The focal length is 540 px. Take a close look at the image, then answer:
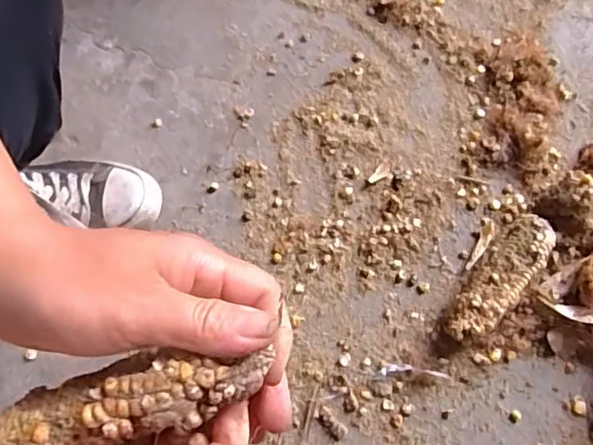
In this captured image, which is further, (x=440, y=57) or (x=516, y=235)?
(x=440, y=57)

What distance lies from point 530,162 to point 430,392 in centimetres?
25.2

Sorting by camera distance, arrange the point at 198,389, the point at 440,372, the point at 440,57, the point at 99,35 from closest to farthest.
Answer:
the point at 198,389 → the point at 440,372 → the point at 440,57 → the point at 99,35

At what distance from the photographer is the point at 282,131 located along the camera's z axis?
59.3 centimetres

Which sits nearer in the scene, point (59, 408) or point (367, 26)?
point (59, 408)

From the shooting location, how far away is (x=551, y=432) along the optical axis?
462 mm

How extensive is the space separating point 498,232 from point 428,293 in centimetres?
9.3

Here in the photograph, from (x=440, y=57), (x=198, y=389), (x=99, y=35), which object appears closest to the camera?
(x=198, y=389)

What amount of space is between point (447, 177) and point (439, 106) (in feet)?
0.284

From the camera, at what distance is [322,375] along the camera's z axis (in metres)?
0.494

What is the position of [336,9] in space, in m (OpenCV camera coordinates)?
(0.048, -0.256, 0.653)

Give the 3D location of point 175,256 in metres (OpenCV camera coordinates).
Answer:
(-0.046, 0.013, 0.213)

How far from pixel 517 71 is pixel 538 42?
5.8cm

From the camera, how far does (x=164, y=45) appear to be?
0.653 meters

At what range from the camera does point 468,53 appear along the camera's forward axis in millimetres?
603

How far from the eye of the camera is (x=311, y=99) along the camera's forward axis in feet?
1.986

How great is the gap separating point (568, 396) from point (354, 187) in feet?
0.915

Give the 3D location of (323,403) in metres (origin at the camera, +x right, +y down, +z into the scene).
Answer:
(0.025, 0.162, 0.485)

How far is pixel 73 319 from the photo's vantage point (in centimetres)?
19.4

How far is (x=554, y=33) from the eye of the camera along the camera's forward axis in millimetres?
605

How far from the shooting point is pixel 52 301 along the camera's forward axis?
19.4 centimetres

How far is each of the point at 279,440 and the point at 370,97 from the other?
363 millimetres

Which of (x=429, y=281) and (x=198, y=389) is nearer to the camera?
(x=198, y=389)
